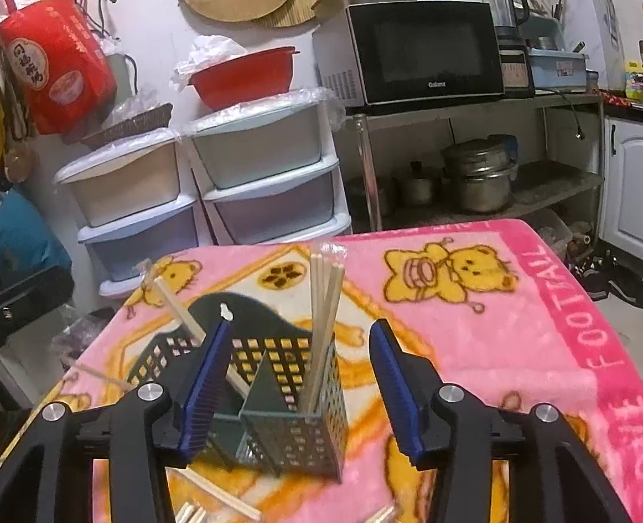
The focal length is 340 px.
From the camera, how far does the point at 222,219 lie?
820mm

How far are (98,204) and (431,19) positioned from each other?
3.107 ft

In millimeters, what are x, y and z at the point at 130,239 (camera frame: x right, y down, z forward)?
(-474, -50, 749)

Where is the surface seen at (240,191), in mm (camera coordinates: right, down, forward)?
(-183, -158, 744)

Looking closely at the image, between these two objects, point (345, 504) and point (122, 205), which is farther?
point (122, 205)

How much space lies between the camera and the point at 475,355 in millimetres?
351

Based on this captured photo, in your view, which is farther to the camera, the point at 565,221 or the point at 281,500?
the point at 565,221

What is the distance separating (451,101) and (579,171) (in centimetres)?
93.4

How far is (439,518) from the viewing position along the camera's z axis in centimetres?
4.7

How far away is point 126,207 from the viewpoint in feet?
2.399

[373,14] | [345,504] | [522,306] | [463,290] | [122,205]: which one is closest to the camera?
[345,504]

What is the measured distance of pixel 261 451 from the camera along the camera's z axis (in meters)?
0.245

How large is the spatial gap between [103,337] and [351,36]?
0.827 m

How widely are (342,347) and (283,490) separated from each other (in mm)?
198

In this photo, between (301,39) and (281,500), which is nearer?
(281,500)

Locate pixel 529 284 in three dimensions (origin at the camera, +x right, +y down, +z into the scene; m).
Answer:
(0.305, 0.037, 0.431)

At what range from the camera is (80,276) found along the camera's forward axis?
102.2 centimetres

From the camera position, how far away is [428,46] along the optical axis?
675 mm

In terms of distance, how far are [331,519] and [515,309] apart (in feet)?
1.102

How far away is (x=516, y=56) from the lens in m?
0.783

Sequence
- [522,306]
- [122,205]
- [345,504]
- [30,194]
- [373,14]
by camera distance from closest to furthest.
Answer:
[345,504] < [522,306] < [373,14] < [122,205] < [30,194]

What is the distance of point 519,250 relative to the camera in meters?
0.515

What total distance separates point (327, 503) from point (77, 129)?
3.716ft
